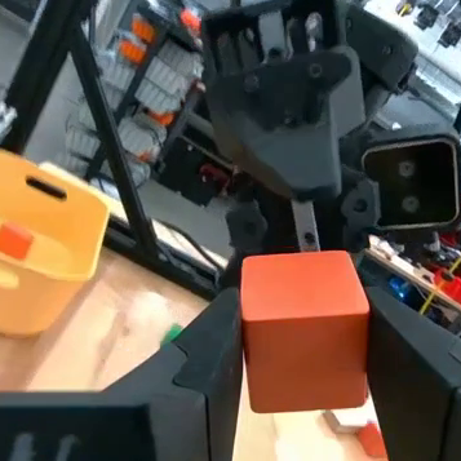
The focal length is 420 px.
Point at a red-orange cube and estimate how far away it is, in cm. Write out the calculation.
Pixel: (302, 295)
Edge pixels: (301, 254), (311, 409)
Apparent size = √((311 − 301)² + (409 − 254)²) = 155 px
Physical size ≈ 3.7 cm
Depth = focal length × physical size / apparent size = 420 × 3.7 / 155 = 10.0 cm
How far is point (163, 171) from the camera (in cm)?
354.8
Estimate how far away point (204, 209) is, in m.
3.809
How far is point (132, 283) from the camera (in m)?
0.525
